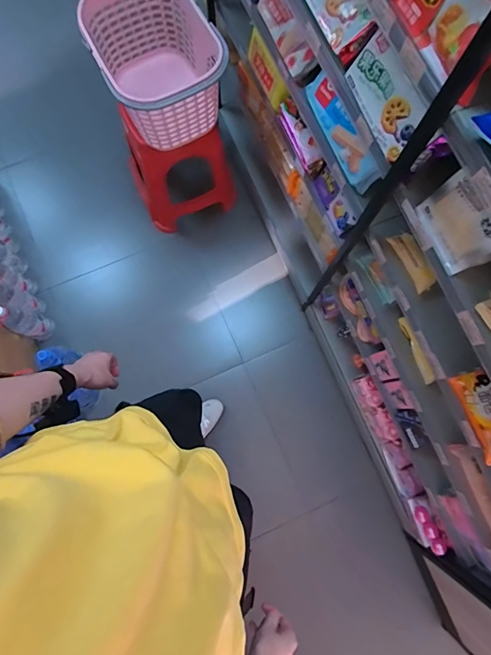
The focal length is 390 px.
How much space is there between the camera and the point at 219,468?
0.556m

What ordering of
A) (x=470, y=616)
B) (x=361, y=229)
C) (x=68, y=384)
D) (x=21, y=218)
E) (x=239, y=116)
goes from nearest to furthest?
(x=68, y=384) < (x=361, y=229) < (x=470, y=616) < (x=239, y=116) < (x=21, y=218)

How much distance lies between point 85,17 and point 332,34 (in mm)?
741

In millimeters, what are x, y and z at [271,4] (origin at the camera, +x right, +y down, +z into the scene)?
(61, -764, 933)

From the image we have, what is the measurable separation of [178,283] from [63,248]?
0.509m

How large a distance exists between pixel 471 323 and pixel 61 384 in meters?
0.675

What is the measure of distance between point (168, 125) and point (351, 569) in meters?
1.879

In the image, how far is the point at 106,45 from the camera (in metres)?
1.157

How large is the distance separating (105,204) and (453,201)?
1448 millimetres

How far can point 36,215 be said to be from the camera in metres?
1.707

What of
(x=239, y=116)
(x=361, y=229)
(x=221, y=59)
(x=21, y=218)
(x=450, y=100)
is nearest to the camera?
(x=450, y=100)

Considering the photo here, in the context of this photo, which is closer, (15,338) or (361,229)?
(361,229)

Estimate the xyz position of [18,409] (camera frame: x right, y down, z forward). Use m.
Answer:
(-0.291, 0.104, 0.505)

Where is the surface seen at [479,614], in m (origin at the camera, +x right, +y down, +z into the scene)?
(0.702, 0.863, 1.185)

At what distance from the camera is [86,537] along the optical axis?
30.5 cm

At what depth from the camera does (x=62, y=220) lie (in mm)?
1700

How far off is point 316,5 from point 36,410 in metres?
0.847

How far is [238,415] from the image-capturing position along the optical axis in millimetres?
1697

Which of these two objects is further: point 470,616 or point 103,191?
point 103,191

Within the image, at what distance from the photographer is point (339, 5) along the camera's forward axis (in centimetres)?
71.2

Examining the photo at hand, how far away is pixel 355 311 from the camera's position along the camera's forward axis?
1.196 m

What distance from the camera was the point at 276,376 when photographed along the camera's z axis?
1.659 m

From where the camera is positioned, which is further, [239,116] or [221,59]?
[239,116]
